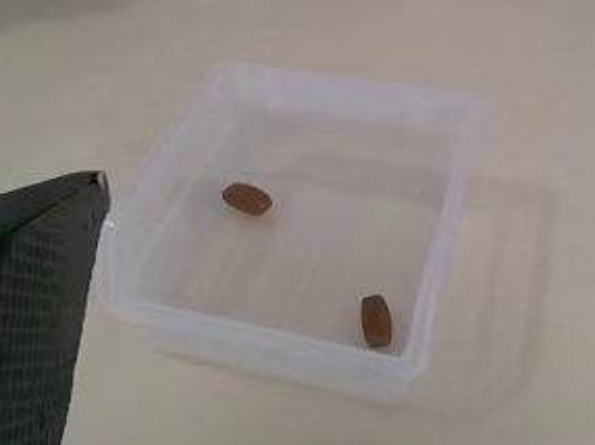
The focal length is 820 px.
Question: What's the camera's distance to the spot at pixel <506, 223> in millimeters?
Answer: 300 mm

Question: Depth of the spot at pixel <541, 435> from the viewer in millimeters?
Answer: 238 mm

Question: Could you estimate how far the spot at pixel <350, 423> is from the camera in millimeters?
Answer: 246 mm

Question: The spot at pixel <554, 337> — depth in millimeters?
Answer: 263 mm

Question: camera to the spot at pixel <3, 292> distance pls
In millimeters, please.
Answer: 73 mm

Question: Determine the distance from the spot at pixel <506, 223> to the spot at pixel <3, 292>. In millimeters, please.
Answer: 249 mm

Question: Which is nearer in depth, the spot at pixel <150, 111> or the spot at pixel <69, 198>?
Answer: the spot at pixel <69, 198>

